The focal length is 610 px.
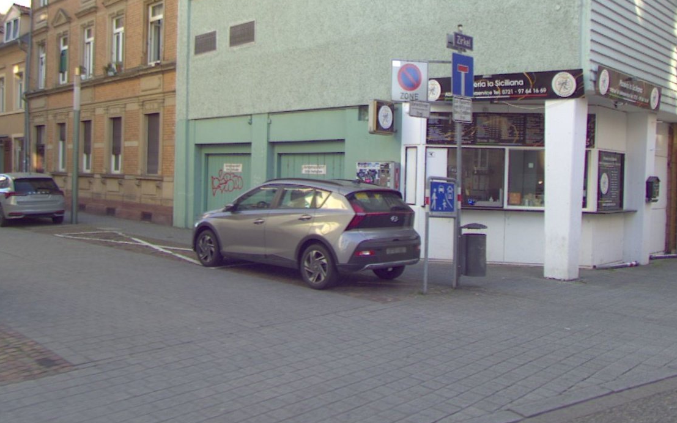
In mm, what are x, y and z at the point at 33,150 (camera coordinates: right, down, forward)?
(-13087, -2503, 24909)

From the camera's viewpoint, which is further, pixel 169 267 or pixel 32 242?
pixel 32 242

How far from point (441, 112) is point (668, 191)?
6422mm

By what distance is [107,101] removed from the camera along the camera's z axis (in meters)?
20.0

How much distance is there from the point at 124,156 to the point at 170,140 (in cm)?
283

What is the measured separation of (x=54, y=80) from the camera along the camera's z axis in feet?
75.8

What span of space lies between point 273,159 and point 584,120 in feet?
24.0

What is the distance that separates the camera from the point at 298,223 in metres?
8.73

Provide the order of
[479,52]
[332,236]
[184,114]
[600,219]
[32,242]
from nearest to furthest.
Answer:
1. [332,236]
2. [479,52]
3. [600,219]
4. [32,242]
5. [184,114]

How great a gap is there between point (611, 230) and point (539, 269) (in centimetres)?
231

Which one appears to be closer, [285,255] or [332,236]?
[332,236]

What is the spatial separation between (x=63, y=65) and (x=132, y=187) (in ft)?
24.2

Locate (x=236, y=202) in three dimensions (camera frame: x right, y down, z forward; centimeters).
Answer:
(-167, -15, 980)

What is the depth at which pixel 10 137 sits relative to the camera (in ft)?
86.8

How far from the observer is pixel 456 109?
844 centimetres

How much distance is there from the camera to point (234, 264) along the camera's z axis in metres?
10.2

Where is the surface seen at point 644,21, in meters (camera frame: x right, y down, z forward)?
(5.44, -3.28, 11.26)

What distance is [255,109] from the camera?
14.9m

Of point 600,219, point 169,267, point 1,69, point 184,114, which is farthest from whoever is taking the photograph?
point 1,69

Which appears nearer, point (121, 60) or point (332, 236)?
point (332, 236)

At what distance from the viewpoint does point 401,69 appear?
341 inches

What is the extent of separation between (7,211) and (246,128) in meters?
7.02

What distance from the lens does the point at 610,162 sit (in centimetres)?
1188
